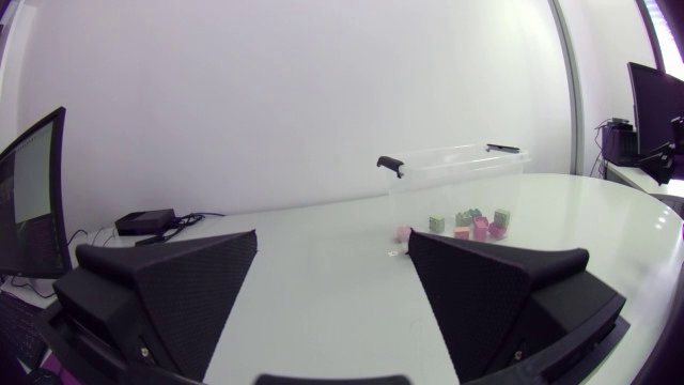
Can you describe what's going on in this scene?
A gripper with two dark, textured fingers is held open over a glossy white table against a plain white wall. On the table is a clear plastic bin with dark handles, along with a cluster of small pink, red and green pieces. Computer monitors and some dark electronic gear are visible at the sides.
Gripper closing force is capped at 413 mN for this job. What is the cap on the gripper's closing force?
413 mN
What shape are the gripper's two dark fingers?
They look roughly triangular, like wedges.
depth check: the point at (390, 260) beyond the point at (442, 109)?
No
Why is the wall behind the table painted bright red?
It isn't red; the wall is white.
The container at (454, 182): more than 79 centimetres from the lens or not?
No
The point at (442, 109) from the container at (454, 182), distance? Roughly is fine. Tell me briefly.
Roughly 55 centimetres in a straight line.
